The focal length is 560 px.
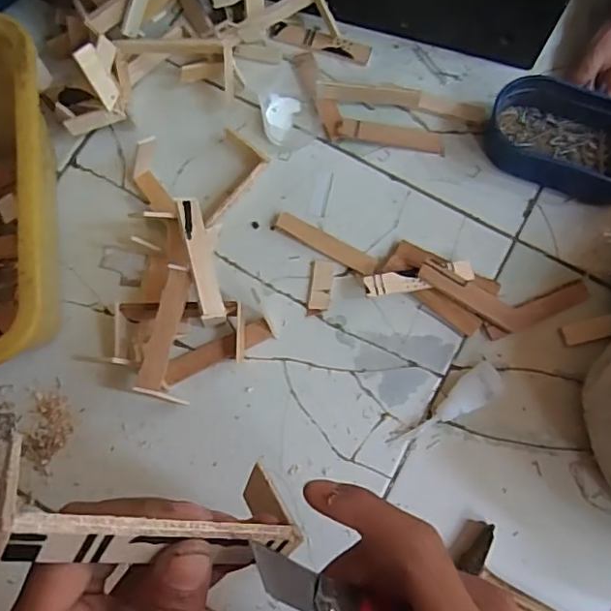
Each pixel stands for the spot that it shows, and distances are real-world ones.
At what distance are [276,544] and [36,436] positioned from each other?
1.070 ft

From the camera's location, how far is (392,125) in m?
0.535

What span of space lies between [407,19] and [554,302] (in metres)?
0.303

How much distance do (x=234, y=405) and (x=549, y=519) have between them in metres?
0.276

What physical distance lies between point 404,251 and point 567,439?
212 millimetres

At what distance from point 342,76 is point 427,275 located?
0.730ft

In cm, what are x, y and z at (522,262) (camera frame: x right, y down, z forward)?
(19.8, -3.9, 50.4)

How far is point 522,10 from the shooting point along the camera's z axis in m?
0.505

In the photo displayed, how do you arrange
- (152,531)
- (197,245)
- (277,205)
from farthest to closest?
(277,205)
(197,245)
(152,531)

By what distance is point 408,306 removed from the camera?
49.6 centimetres

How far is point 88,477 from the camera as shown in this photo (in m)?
0.467

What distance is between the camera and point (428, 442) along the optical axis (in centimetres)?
46.9

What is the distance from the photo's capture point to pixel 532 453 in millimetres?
460

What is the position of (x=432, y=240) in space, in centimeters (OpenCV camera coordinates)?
(11.6, -5.9, 50.6)

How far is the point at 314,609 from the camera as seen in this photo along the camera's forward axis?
207mm

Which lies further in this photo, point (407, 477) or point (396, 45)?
point (396, 45)

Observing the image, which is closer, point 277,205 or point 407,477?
point 407,477

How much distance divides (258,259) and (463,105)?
249 mm

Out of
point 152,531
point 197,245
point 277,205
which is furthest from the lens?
point 277,205

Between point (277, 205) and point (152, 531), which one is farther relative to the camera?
point (277, 205)

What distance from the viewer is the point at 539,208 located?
0.517 metres

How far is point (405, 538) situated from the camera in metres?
0.200

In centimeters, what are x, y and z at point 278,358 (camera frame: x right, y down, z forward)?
(-2.3, 4.6, 48.9)
